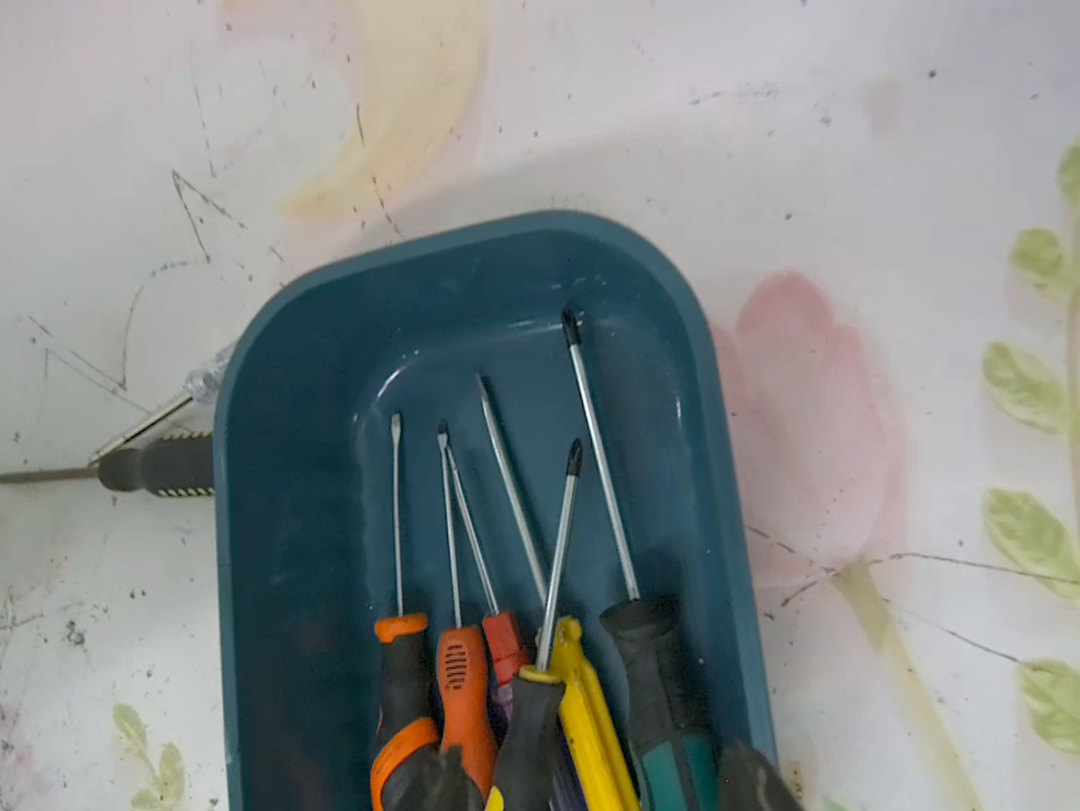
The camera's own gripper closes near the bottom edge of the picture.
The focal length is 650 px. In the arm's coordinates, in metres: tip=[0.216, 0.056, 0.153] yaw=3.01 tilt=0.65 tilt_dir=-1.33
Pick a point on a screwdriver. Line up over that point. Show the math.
Screwdriver: at (668, 730)
Where the gripper would land: (698, 631)
Gap right in the image ≈ -0.007 m
Gap up in the image ≈ -0.024 m
Image right, in the arm's axes = (cos(yaw), sin(yaw)) = (cos(3.01), sin(3.01)) = (-0.991, 0.131)
Image up, in the arm's axes = (-sin(yaw), cos(yaw)) = (-0.131, -0.991)
Move = gap right × image right + gap up × image up = -0.007 × (-0.991, 0.131) + (-0.024) × (-0.131, -0.991) = (0.010, 0.023) m
Goal = tip + move = (0.216, 0.056) + (0.010, 0.023) = (0.226, 0.079) m
Length of the move = √(0.010² + 0.023²) = 0.025 m
Lined up to begin with (within 0.02 m)? 0.025 ≥ 0.02, so no
